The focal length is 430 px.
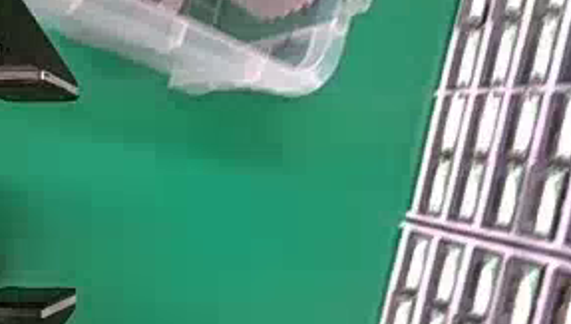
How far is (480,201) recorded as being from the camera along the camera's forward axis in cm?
49.3

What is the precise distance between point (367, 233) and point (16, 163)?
378 millimetres

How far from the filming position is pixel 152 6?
201 mm

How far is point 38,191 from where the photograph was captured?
30.2cm

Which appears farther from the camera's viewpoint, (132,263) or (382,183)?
(382,183)

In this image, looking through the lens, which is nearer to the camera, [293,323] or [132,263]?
[132,263]

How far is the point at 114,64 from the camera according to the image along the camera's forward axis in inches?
12.89

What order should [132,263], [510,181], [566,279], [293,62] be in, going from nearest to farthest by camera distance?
1. [293,62]
2. [132,263]
3. [566,279]
4. [510,181]

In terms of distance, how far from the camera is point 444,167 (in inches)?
21.10

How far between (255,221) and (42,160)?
19.8 cm

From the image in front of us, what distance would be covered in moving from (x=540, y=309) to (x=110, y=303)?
1.298 feet

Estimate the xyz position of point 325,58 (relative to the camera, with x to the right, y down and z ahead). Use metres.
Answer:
(0.024, -0.063, 0.269)

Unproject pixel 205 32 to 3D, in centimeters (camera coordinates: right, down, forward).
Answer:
(-4.0, -6.5, 21.9)

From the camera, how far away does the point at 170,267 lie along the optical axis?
14.52 inches

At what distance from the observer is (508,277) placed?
444 millimetres

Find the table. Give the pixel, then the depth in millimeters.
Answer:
(195, 211), 381 millimeters

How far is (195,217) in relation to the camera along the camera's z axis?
0.381 metres

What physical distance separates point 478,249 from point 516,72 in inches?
7.93
